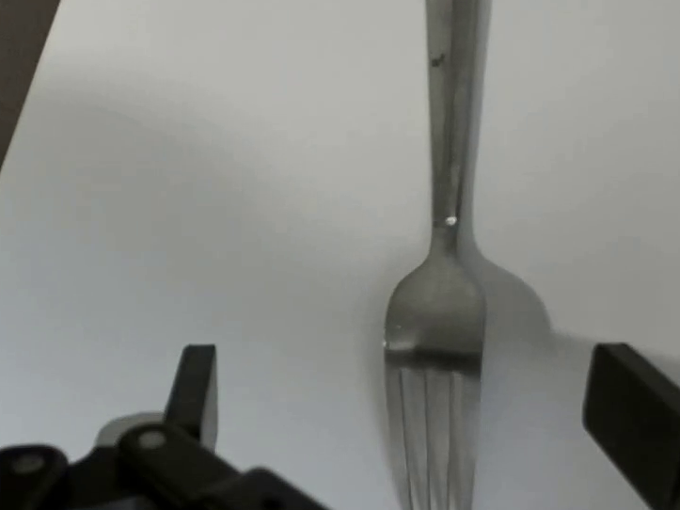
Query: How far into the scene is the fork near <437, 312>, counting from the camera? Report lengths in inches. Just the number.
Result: 7.6
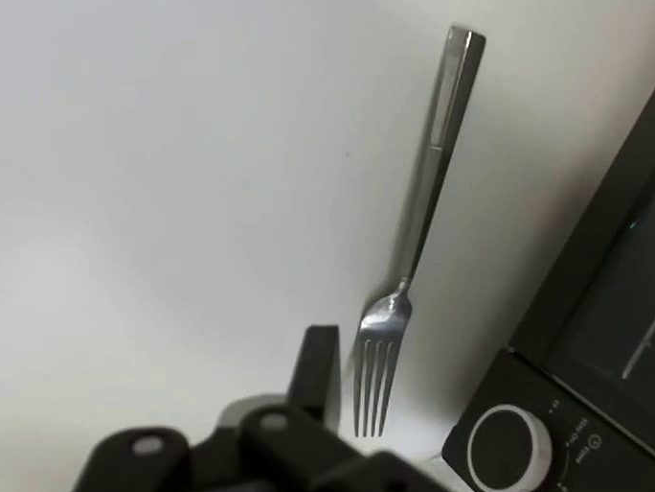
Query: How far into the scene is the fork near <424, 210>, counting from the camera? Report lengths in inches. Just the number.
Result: 13.6
